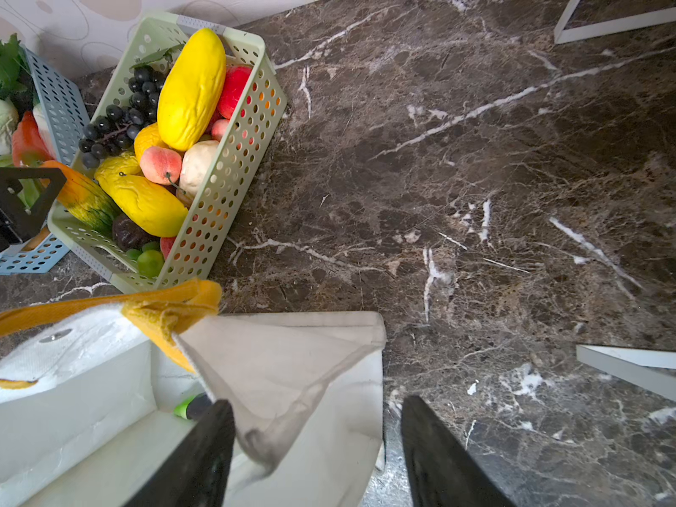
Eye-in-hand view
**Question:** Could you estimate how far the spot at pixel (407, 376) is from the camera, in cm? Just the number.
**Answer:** 29.2

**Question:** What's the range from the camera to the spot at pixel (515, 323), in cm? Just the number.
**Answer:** 27.6

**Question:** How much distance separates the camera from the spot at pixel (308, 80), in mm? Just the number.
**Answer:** 368

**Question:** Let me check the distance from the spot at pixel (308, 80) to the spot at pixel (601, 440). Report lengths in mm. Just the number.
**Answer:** 454

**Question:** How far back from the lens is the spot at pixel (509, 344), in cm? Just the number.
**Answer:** 27.5

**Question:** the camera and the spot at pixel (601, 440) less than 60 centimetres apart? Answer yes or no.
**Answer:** Yes.

